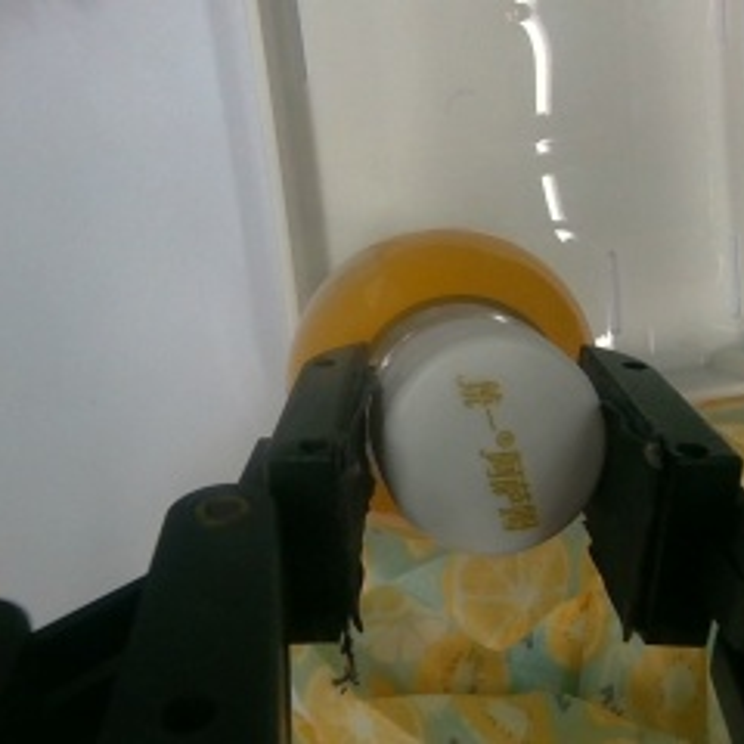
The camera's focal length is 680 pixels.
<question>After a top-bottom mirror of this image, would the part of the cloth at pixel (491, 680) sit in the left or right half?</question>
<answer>Right.</answer>
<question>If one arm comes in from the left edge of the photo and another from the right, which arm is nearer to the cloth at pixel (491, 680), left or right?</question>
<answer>Right.</answer>
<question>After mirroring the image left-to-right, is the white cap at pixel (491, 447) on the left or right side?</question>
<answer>Left.</answer>
